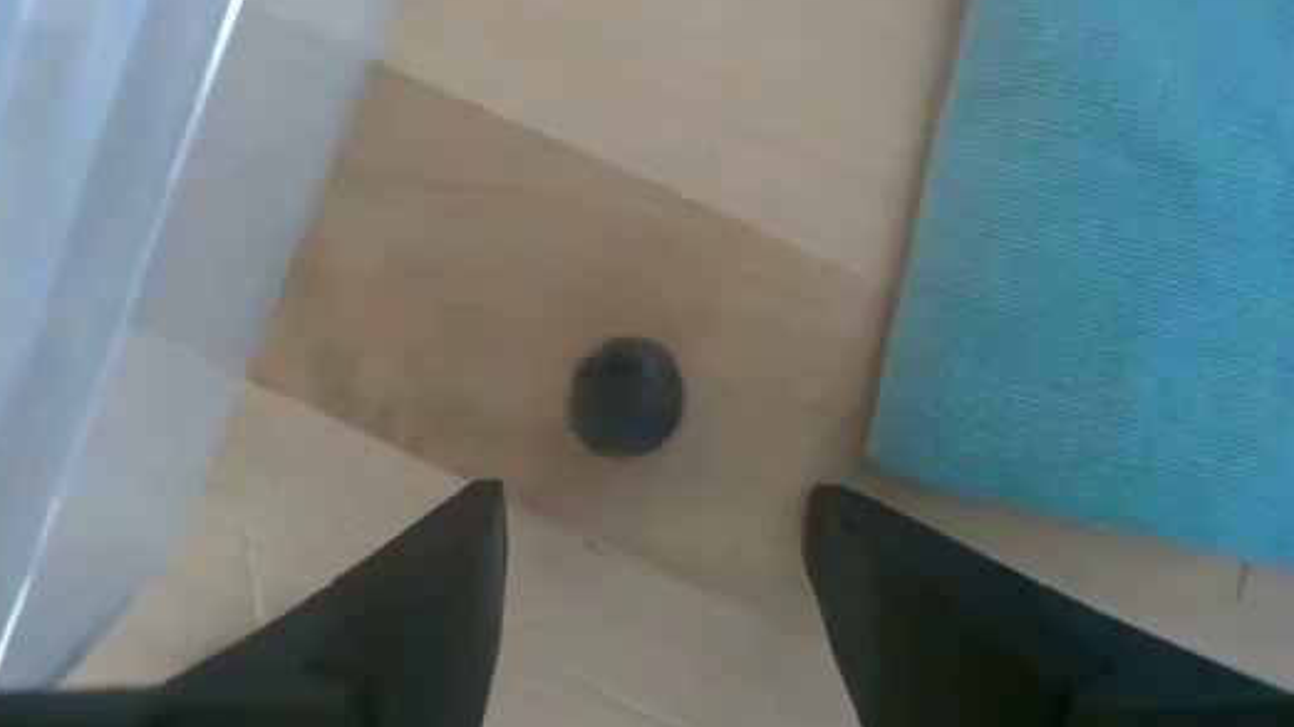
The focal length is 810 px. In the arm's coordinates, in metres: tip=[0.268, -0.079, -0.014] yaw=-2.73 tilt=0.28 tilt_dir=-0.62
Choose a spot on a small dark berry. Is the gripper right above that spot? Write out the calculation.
Small dark berry: pixel (625, 400)
Where the gripper would land: (676, 521)
Gap right in the picture: about -0.006 m
Gap up in the picture: about 0.017 m
Picture right, in the arm's axes = (cos(yaw), sin(yaw)) = (cos(-2.73), sin(-2.73)) = (-0.916, -0.400)
Picture up, in the arm's axes = (-sin(yaw), cos(yaw)) = (0.400, -0.916)
Move = gap right * picture right + gap up * picture up = -0.006 * (-0.916, -0.400) + 0.017 * (0.400, -0.916) = (0.012, -0.013) m
Goal = tip + move = (0.268, -0.079) + (0.012, -0.013) = (0.280, -0.092) m
Distance to move = sqrt(0.012^2 + (-0.013)^2) = 0.018 m
Lined up (within 0.02 m)? 0.018 < 0.02, so yes
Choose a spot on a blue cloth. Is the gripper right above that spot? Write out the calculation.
Blue cloth: pixel (1161, 217)
Where the gripper would land: (676, 521)
Gap right in the picture: about 0.055 m
Gap up in the picture: about 0.039 m
Picture right, in the arm's axes = (cos(yaw), sin(yaw)) = (cos(-2.73), sin(-2.73)) = (-0.916, -0.400)
Picture up, in the arm's axes = (-sin(yaw), cos(yaw)) = (0.400, -0.916)
Move = gap right * picture right + gap up * picture up = 0.055 * (-0.916, -0.400) + 0.039 * (0.400, -0.916) = (-0.035, -0.058) m
Goal = tip + move = (0.268, -0.079) + (-0.035, -0.058) = (0.233, -0.137) m
Distance to move = sqrt((-0.035)^2 + (-0.058)^2) = 0.068 m
Lined up (within 0.02 m)? 0.068 >= 0.02, so no
